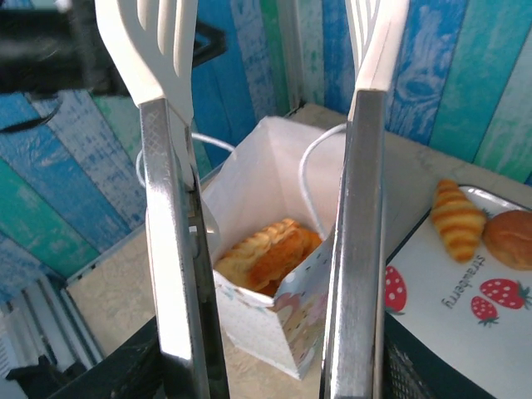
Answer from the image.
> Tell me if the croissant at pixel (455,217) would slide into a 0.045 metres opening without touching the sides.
no
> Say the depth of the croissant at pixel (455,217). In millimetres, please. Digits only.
506
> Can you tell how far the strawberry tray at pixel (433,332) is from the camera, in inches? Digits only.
17.8
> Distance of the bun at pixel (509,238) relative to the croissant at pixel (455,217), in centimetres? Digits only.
7.6
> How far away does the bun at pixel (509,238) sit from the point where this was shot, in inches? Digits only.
18.8
